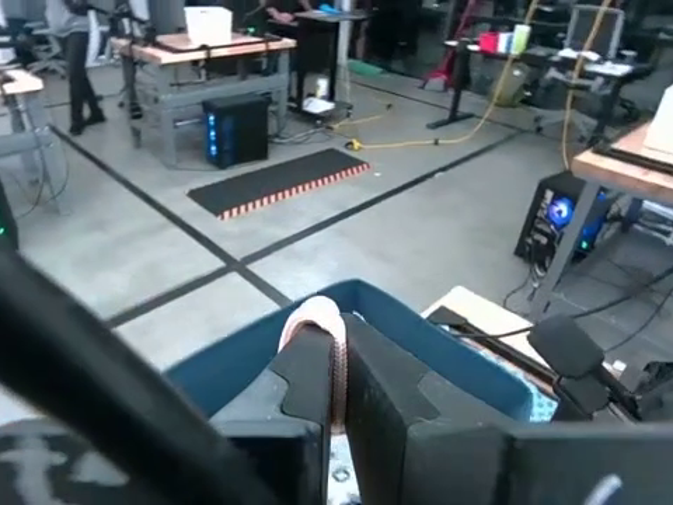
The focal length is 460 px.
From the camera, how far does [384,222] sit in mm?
3481

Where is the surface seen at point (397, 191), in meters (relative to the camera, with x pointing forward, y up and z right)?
(3.986, 0.525, 0.516)

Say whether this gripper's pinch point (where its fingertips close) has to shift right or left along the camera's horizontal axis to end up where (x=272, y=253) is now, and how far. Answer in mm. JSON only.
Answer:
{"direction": "left", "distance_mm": 430}

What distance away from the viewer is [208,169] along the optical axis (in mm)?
4112

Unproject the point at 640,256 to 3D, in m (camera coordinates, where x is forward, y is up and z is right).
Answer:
(2.863, -0.022, 1.811)

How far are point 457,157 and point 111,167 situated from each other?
3.398 meters

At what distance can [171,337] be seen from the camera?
2268 mm

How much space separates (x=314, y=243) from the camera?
3.147 meters

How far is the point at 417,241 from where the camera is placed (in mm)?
3272

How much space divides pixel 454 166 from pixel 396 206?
1.185m

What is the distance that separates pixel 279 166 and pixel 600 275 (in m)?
2.752

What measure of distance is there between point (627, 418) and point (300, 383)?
0.986ft

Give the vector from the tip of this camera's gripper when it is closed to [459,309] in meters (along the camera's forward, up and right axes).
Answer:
(0.891, -0.102, 0.261)

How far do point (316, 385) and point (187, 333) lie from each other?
7.890ft

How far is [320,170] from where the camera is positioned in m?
4.282

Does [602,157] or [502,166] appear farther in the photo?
[502,166]

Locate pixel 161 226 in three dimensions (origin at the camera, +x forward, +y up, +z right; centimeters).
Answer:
(317.6, 18.7, -126.0)

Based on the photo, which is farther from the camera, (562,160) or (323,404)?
(562,160)

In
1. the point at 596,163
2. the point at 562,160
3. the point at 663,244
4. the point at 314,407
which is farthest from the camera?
the point at 562,160

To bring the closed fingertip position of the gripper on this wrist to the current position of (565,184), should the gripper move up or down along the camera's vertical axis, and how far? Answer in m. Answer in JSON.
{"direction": "up", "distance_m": 0.419}

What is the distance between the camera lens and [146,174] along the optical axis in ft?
12.766

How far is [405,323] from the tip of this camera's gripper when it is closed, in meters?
0.482

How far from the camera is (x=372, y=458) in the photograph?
3.02 inches

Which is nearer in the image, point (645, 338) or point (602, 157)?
point (602, 157)

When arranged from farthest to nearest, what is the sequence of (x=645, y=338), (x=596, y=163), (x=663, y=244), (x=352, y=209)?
(x=352, y=209) > (x=663, y=244) > (x=645, y=338) > (x=596, y=163)

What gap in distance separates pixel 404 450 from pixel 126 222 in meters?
3.499

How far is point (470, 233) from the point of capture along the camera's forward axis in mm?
3423
